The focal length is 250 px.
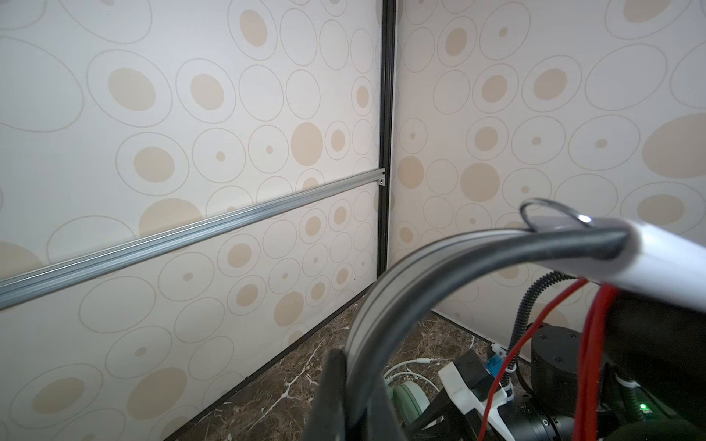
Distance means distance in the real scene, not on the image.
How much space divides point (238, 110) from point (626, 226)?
0.59 meters

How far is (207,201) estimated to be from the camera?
1.691 ft

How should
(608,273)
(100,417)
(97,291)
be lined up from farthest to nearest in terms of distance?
1. (100,417)
2. (97,291)
3. (608,273)

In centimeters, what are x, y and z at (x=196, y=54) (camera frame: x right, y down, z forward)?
(-27.6, -28.0, 44.5)

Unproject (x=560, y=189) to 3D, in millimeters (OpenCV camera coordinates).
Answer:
(495, -69, 579)

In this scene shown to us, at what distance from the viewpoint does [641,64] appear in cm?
45.1

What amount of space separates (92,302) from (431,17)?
96.5cm

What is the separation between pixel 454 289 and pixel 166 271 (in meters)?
0.59

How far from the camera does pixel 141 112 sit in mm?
409

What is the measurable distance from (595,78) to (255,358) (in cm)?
101.5

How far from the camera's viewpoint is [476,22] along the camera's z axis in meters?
0.61

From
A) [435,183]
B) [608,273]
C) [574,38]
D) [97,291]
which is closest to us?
[608,273]

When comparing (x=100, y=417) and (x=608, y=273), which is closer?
(x=608, y=273)

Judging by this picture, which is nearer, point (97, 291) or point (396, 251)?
point (97, 291)

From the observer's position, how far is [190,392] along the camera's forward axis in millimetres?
588

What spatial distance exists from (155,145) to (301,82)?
341mm

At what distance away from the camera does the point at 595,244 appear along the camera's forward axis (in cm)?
6.4

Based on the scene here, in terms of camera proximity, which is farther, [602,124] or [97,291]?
[602,124]

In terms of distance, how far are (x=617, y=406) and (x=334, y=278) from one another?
0.71 metres

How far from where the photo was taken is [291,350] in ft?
2.42

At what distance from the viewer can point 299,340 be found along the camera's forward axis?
773 mm

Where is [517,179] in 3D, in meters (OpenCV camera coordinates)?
(0.432, -0.097, 0.634)

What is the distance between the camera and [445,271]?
6.6 cm
